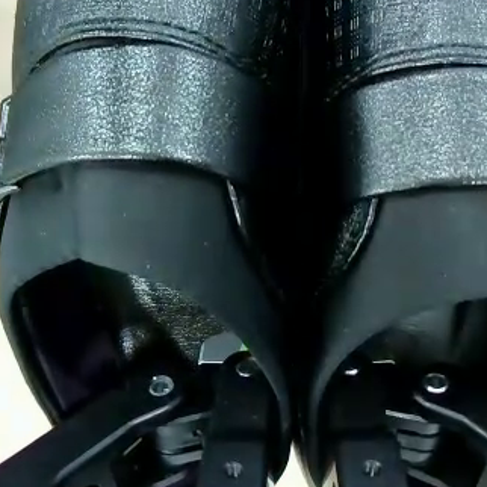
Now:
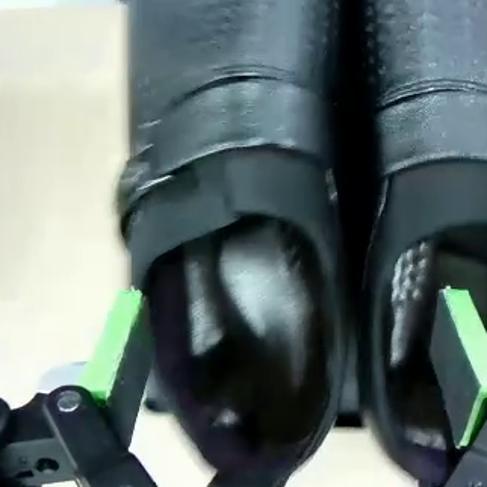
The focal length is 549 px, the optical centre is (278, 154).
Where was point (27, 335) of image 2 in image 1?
out of view
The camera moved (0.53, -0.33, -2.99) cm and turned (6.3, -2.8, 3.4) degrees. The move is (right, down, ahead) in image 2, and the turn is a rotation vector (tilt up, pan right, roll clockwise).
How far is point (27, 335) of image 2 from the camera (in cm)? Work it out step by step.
In image 1: out of view, so can't triangulate
Depth ≈ 32.7 cm
